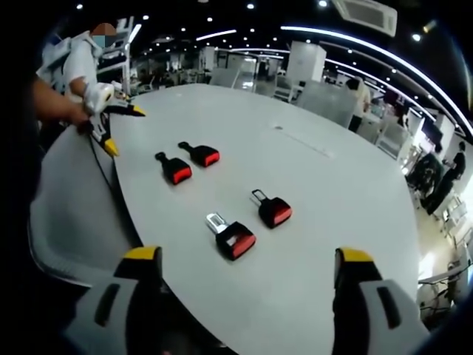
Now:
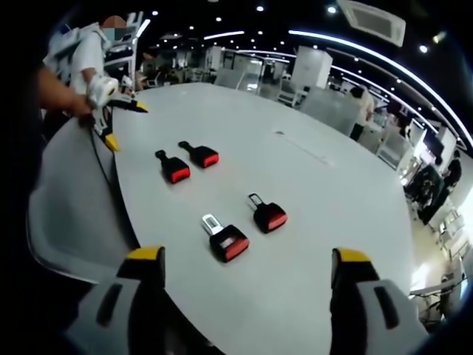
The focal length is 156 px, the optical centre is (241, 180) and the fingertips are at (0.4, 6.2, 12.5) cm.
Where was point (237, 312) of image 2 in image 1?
[247, 311]
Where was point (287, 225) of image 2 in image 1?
[292, 219]
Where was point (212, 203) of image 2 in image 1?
[215, 201]
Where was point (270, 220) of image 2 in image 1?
[275, 214]
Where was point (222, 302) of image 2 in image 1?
[231, 301]
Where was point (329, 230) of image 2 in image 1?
[334, 223]
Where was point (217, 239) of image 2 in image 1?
[223, 237]
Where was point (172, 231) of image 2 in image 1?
[176, 232]
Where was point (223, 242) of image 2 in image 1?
[229, 240]
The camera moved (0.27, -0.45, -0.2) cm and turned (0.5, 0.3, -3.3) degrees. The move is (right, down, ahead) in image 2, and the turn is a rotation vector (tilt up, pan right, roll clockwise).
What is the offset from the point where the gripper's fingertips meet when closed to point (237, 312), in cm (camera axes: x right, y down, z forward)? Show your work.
In image 1: (247, 311)
Lens distortion: too large to triangulate
Depth by eye ≈ 15.7 cm
Right of the camera ≈ -0.6 cm
Down from the camera ≈ 18.0 cm
Offset = (right, down, depth) - fingertips = (-0.6, 18.0, 15.7) - (0.4, 6.2, 12.5) = (-1.0, 11.8, 3.2) cm
Between the fingers? no
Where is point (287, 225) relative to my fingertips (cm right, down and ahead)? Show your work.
In image 1: (292, 219)
Lens distortion: small
With the camera's turn undone = (292, 219) rotated by (-0.5, -0.3, 3.3) degrees = (289, 223)
Parallax in x = 289 - 287 = 2 px, too small to triangulate
Depth by eye ≈ 28.5 cm
Right of the camera ≈ 8.8 cm
Down from the camera ≈ 8.6 cm
Offset = (right, down, depth) - fingertips = (8.8, 8.6, 28.5) - (0.4, 6.2, 12.5) = (8.4, 2.4, 16.0) cm
Between the fingers? no
